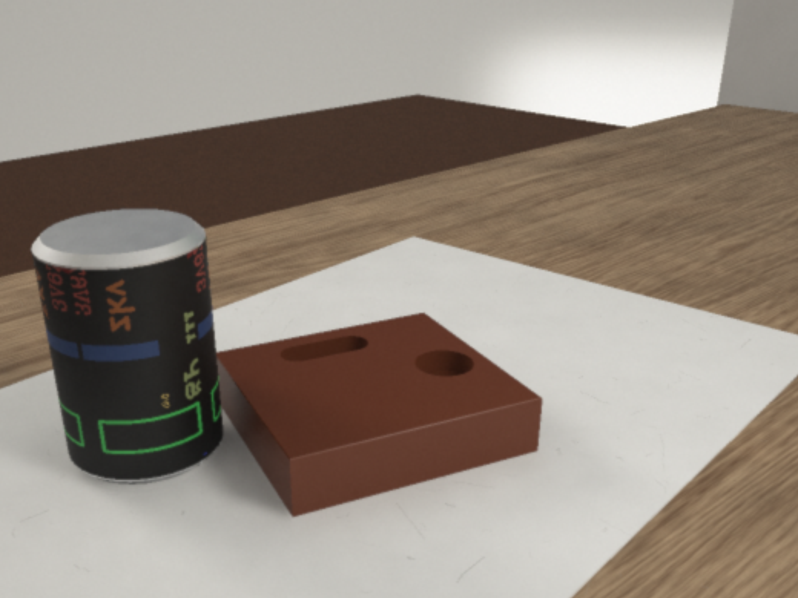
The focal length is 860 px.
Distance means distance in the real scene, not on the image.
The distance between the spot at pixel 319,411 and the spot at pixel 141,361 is 8.3 centimetres.
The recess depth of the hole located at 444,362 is 1.2 centimetres.
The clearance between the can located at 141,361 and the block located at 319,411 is 0.7 centimetres.
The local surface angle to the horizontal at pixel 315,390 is 0°.
